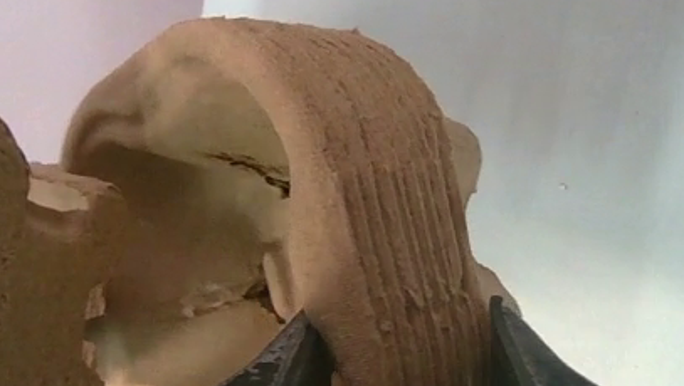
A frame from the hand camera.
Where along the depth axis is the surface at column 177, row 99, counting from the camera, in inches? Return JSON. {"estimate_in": 6.2}
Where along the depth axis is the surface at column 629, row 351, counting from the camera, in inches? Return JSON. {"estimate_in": 7.8}
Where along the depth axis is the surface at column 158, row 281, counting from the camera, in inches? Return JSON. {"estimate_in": 7.0}
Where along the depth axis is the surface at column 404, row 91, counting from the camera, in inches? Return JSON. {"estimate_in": 5.5}
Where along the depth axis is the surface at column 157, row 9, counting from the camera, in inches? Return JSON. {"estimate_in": 18.8}
